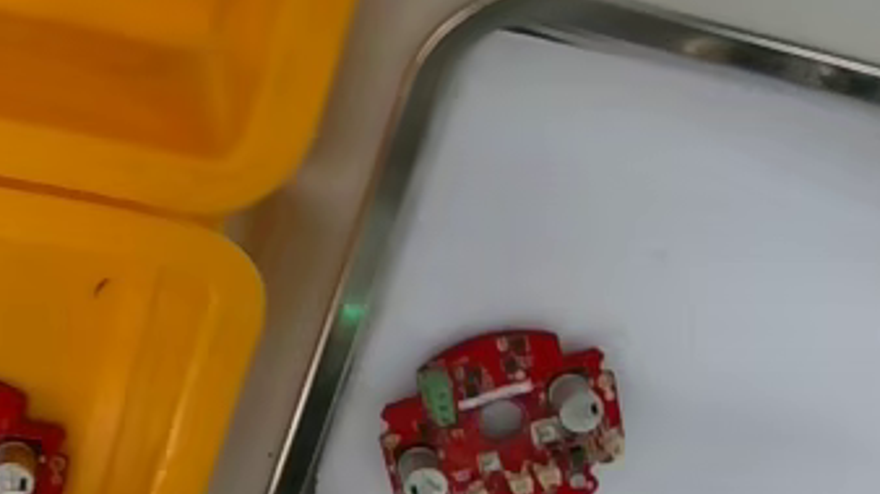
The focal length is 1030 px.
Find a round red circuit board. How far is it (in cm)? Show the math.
Pixel: (495, 438)
Edge pixels: (387, 459), (622, 412)
Size in the image = sqrt((622 - 387)^2 + (459 - 412)^2) = 240 px
Real size: about 9.1 cm
Distance = focal length * real size / size in the image = 1030 * 9.1 / 240 = 39.1 cm
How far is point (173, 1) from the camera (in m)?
0.303
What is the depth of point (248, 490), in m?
0.397
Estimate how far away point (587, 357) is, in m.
0.380
